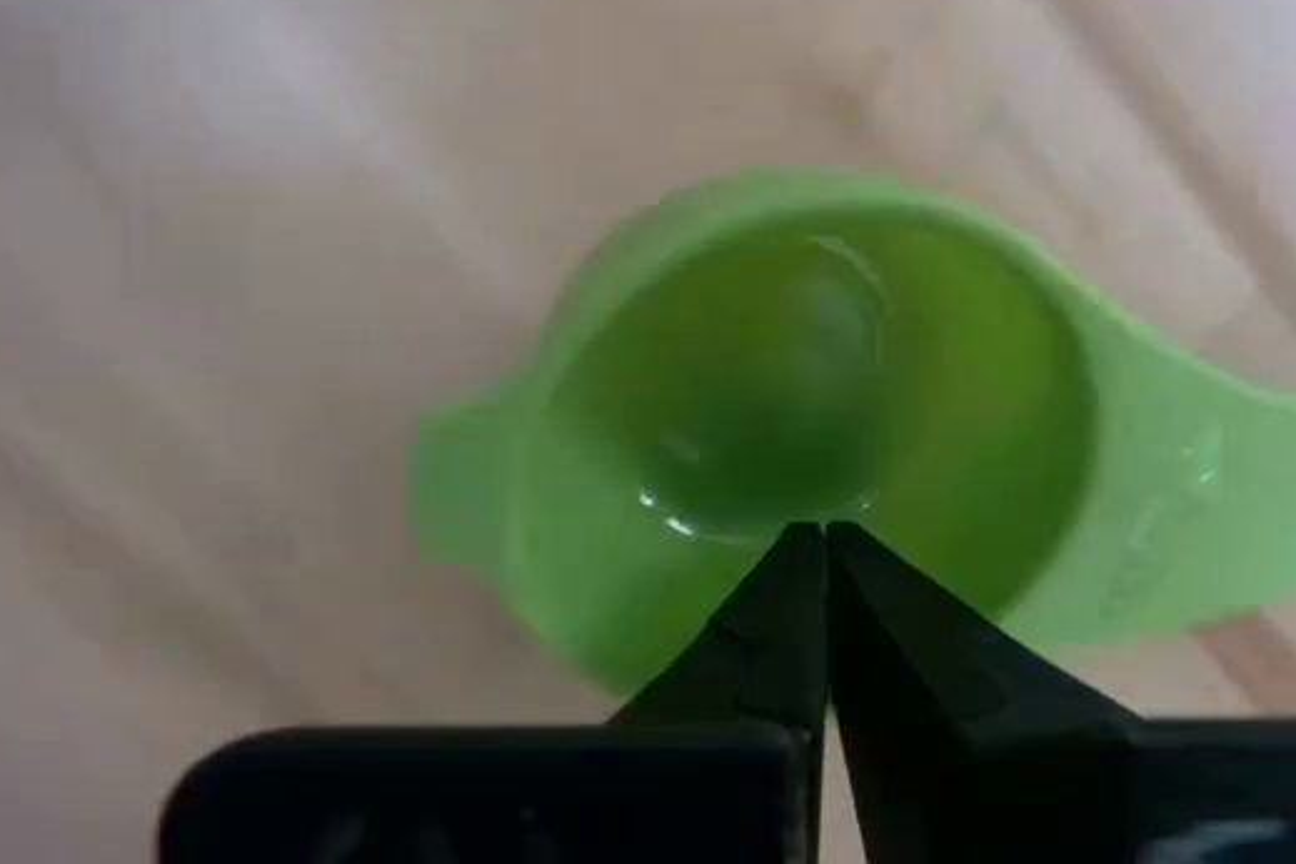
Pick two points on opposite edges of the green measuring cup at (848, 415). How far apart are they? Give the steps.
Actual size: about 12.4 cm
Edge pixels: (412, 461), (1229, 376)
Size in the image = sqrt((1229 - 412)^2 + (461 - 376)^2) = 821 px
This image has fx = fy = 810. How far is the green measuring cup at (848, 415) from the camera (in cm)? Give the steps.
Distance from the camera = focal length * actual size / size in the image = 810 * 12.4 / 821 = 12.2 cm
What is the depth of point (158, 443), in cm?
11.4
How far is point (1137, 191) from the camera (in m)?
0.123
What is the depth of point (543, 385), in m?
0.115
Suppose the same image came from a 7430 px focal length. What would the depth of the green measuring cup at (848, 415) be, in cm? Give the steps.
Distance from the camera = focal length * actual size / size in the image = 7430 * 12.4 / 821 = 112.2 cm
